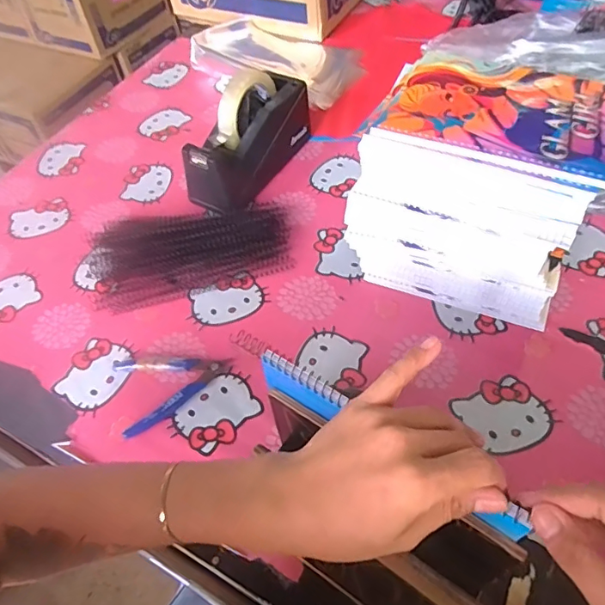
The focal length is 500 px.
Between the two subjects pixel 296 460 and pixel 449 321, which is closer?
pixel 296 460

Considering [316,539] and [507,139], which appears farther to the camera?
[507,139]

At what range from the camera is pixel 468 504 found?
0.896 ft

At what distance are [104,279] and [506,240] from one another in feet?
1.516

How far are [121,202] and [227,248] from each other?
201 mm

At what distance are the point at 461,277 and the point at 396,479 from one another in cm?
31.4

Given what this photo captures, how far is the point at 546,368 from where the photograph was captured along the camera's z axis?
502 millimetres

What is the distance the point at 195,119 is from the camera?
2.753 ft

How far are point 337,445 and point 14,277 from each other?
1.759 ft

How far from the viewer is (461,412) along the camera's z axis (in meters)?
0.479

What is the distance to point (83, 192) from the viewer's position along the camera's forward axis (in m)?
0.737

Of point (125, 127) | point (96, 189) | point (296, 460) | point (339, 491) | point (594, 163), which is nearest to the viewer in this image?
point (339, 491)

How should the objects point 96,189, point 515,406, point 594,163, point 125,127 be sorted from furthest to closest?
1. point 125,127
2. point 96,189
3. point 515,406
4. point 594,163

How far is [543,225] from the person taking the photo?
1.434ft

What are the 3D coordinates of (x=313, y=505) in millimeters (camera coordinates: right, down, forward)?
(6, 110, 270)

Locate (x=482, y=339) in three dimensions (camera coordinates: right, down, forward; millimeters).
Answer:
(190, 39, 526)

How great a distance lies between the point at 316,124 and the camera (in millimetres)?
787

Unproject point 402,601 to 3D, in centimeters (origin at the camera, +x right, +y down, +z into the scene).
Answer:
(7.8, 23.1, 38.6)

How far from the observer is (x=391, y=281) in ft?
1.876

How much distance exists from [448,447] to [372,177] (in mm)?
291

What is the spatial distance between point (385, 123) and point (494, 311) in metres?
0.233

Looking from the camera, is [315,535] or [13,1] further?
[13,1]

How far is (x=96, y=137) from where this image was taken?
79.8 centimetres
